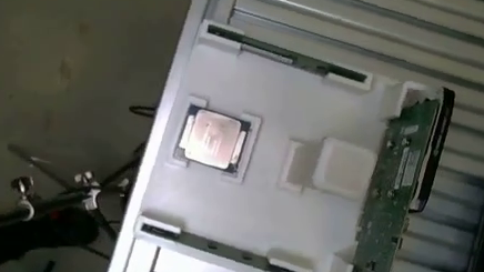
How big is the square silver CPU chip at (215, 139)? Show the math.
True size ≈ 5.1 cm
Edges: (183, 130), (243, 148)
Apparent size = √((243 - 183)² + (148 - 130)²) = 63 px
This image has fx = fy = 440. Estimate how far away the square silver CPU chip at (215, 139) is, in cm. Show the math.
Distance from the camera = focal length · true size / apparent size = 440 · 5.1 / 63 = 35.6 cm
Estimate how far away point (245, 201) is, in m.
0.366
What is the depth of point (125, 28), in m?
1.252
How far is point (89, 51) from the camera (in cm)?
125.3
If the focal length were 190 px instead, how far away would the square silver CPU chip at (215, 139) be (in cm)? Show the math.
Distance from the camera = focal length · true size / apparent size = 190 · 5.1 / 63 = 15.4 cm
